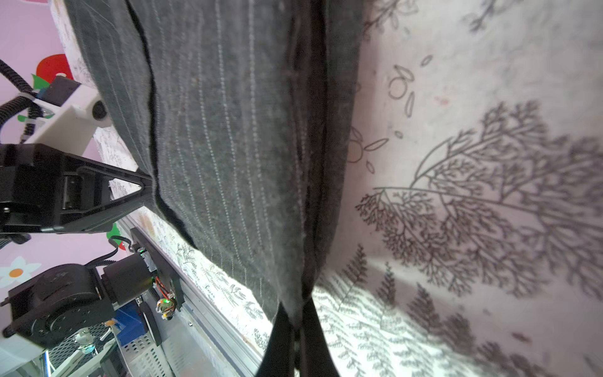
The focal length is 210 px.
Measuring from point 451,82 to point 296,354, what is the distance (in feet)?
0.313

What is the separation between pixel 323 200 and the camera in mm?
96

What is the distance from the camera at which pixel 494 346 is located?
0.072m

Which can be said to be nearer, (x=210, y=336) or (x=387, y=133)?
(x=387, y=133)

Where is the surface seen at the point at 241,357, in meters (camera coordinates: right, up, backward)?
(-0.064, -0.183, -0.238)

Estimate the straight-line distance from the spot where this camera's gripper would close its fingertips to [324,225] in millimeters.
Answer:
35

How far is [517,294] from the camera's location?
0.210ft

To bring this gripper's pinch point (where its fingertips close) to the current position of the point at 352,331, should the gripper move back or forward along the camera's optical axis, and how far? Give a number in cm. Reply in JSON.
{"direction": "forward", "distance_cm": 1.9}

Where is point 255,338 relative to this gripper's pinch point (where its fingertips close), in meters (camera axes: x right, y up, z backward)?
(-0.039, -0.086, -0.106)

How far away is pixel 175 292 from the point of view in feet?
1.030

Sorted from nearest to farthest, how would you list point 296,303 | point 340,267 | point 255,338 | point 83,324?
point 296,303
point 340,267
point 255,338
point 83,324

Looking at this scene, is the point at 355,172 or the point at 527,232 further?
the point at 355,172

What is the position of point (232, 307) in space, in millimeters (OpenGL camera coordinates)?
(-67, -117, -216)

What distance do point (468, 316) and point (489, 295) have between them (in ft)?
0.039

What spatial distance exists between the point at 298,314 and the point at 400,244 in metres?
0.046

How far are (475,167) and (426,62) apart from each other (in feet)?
0.107

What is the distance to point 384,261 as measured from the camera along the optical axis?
0.090m

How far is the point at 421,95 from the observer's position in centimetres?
6.6

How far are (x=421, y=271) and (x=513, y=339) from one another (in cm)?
3.0

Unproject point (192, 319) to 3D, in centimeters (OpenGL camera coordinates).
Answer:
(-15.5, -18.7, -31.3)

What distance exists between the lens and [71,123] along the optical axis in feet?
0.611

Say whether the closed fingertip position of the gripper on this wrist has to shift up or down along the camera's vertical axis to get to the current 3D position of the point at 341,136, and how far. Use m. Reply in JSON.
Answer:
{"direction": "up", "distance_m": 0.068}

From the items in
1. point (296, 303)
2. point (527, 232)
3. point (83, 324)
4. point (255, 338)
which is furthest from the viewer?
point (83, 324)

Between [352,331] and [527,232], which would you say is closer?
[527,232]

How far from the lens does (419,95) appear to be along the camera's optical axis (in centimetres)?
6.6

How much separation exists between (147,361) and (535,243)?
0.932 metres

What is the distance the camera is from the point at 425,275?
0.264 ft
